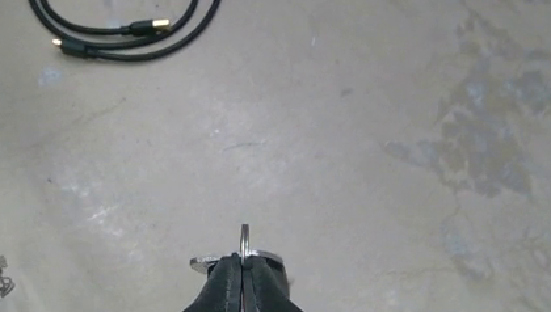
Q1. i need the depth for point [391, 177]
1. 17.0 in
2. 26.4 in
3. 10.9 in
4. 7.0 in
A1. 1.

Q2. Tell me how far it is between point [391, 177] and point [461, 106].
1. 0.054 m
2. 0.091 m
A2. 2.

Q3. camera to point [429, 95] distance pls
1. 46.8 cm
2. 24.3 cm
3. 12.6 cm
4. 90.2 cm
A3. 1.

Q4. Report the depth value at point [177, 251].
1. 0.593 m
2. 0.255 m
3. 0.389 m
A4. 3.

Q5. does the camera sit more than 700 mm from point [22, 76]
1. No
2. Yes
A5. 1.

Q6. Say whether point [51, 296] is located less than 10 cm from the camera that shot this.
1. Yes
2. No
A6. 2.

